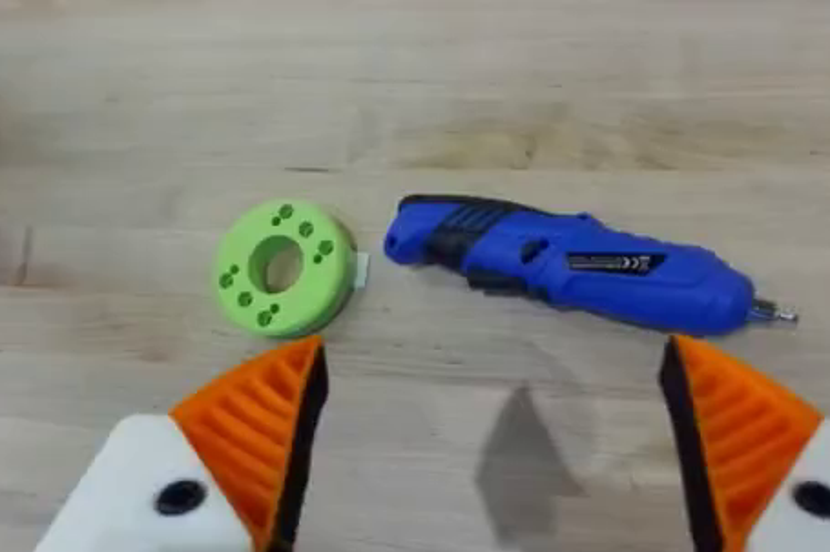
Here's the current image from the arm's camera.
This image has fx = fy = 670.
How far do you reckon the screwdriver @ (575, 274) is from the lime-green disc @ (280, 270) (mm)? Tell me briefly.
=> Roughly 197 mm.
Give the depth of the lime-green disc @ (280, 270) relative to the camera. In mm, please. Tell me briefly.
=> 431 mm.
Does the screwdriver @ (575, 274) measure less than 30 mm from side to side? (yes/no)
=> no
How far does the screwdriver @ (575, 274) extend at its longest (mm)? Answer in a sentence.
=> That's around 219 mm.
